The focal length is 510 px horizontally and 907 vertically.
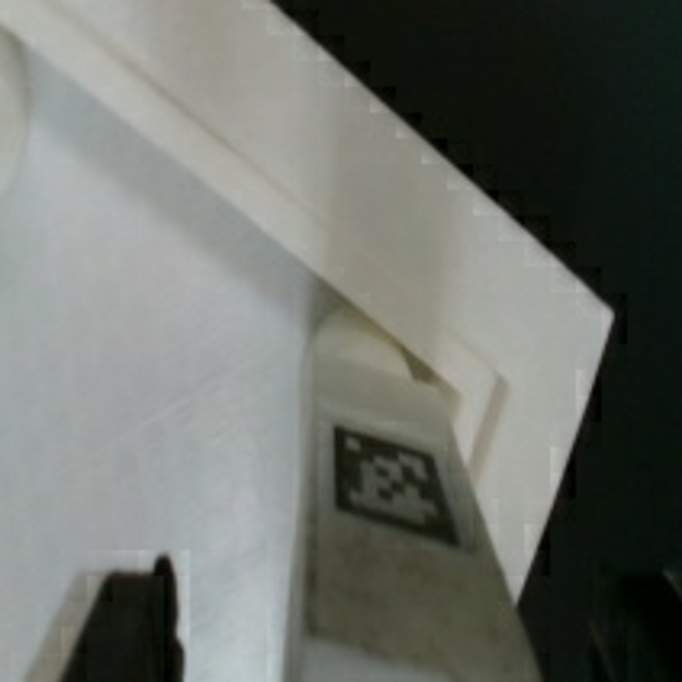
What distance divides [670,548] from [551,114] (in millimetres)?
95

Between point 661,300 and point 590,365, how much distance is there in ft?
0.147

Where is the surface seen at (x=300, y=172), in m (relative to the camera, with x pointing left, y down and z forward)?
(0.009, -0.022, 0.116)

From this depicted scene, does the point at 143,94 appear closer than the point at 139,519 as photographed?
Yes

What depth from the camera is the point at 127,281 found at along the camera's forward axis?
144 millimetres

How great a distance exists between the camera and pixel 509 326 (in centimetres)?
12.5

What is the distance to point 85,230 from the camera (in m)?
0.141

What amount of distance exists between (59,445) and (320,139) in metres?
0.095

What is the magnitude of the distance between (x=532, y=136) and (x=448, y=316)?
0.151ft

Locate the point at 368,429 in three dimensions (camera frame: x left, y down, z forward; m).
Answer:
(-0.005, 0.010, 0.102)

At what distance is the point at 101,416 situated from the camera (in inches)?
5.89

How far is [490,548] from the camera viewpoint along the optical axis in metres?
0.082

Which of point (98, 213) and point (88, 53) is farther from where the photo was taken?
point (98, 213)

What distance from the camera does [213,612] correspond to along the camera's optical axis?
0.529ft

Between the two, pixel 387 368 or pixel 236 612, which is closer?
pixel 387 368

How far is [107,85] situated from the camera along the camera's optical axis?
111mm

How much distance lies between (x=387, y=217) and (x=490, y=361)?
34 millimetres

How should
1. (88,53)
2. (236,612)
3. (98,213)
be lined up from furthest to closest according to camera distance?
(236,612), (98,213), (88,53)

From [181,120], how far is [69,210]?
0.048 meters

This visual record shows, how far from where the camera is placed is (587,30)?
0.464 ft

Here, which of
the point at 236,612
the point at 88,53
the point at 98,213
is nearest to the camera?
the point at 88,53

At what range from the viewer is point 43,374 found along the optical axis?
0.147m

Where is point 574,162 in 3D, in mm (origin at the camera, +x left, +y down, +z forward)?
(-68, -29, 147)
